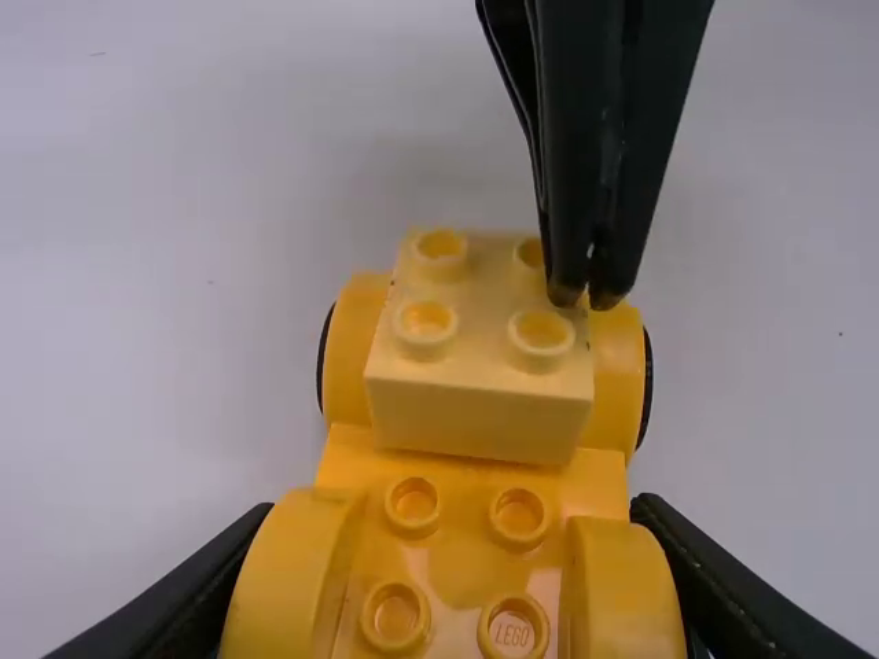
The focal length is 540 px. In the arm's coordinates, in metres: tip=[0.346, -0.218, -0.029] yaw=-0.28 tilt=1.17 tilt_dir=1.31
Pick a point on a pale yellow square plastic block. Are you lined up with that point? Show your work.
Pale yellow square plastic block: at (474, 420)
Spot straight below the gripper: (454, 529)
Error right in the picture ~ 0.004 m
Error up in the picture ~ 0.007 m
Picture right, in the arm's axes = (cos(yaw), sin(yaw)) = (cos(-0.28), sin(-0.28)) = (0.961, -0.276)
Picture up, in the arm's axes = (-sin(yaw), cos(yaw)) = (0.276, 0.961)
Move = error right * picture right + error up * picture up = 0.004 * (0.961, -0.276) + 0.007 * (0.276, 0.961) = (0.006, 0.006) m
New position = tip + move = (0.346, -0.218) + (0.006, 0.006) = (0.352, -0.212) m
Distance to move = sqrt(0.006**2 + 0.006**2) = 0.008 m
Lined up (within 0.02 m)? 0.008 < 0.02, so yes
